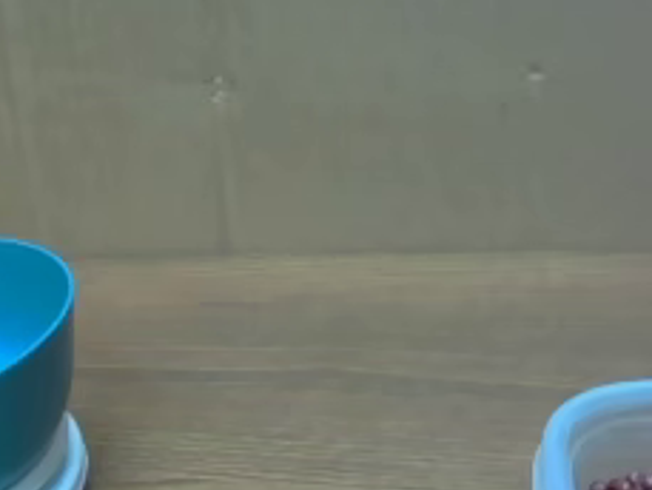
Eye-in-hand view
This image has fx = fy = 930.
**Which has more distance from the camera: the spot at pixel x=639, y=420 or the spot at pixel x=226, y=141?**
spot at pixel x=226, y=141

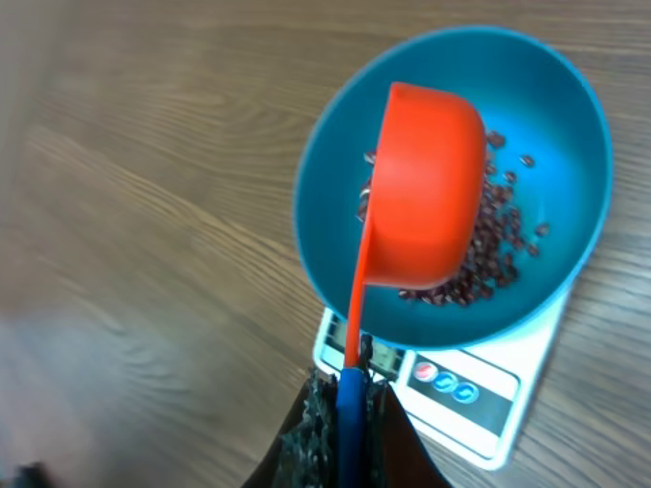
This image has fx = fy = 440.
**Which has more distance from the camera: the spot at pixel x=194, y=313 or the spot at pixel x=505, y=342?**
spot at pixel x=194, y=313

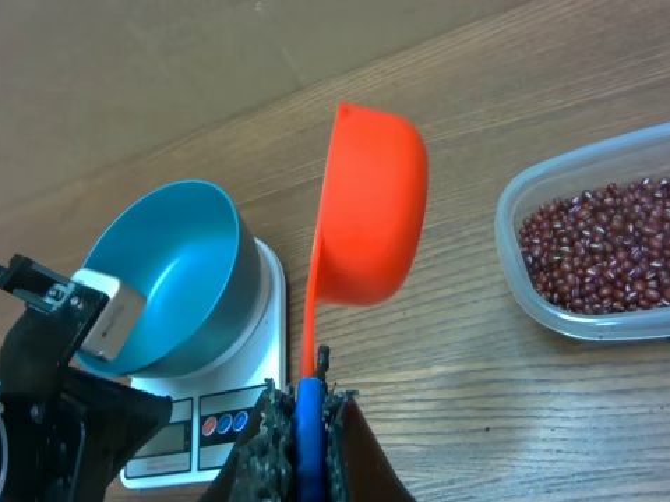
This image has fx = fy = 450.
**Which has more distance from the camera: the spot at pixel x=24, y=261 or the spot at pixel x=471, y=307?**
spot at pixel x=471, y=307

